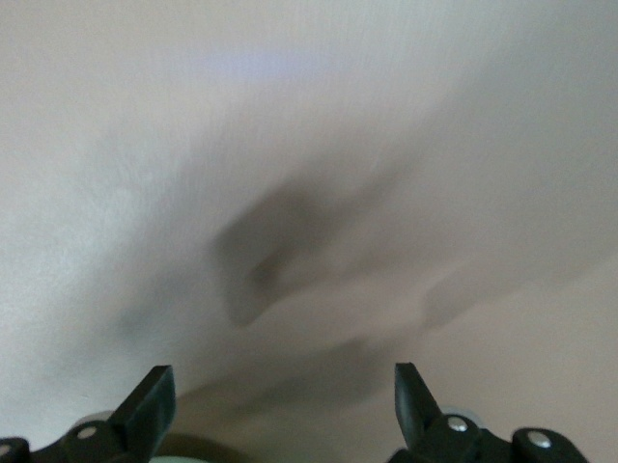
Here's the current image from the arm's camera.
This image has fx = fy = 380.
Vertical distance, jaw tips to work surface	27 millimeters.
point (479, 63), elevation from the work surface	0 millimeters.
